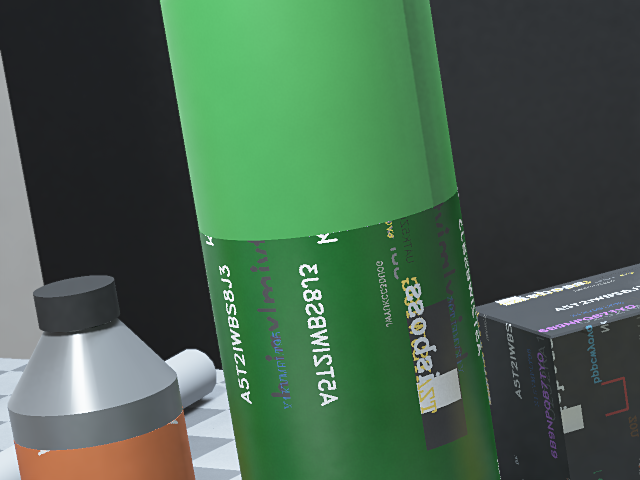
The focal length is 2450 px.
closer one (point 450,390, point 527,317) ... point 450,390
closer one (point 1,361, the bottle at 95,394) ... the bottle at 95,394
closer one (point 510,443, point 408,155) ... point 408,155
